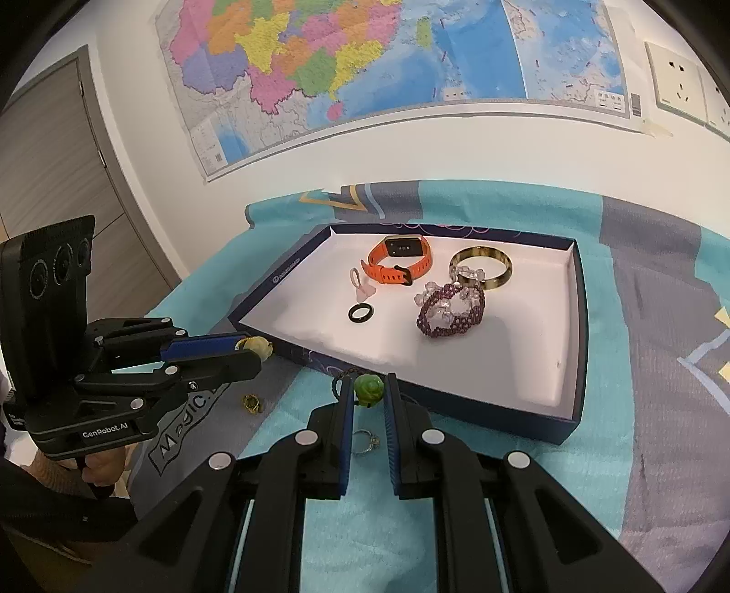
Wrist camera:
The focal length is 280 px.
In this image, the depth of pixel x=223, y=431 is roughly 196 millimeters.
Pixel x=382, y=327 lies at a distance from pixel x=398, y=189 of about 247 millimeters.
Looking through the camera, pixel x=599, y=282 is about 192 millimeters away.
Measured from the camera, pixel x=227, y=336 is 153 millimeters away.
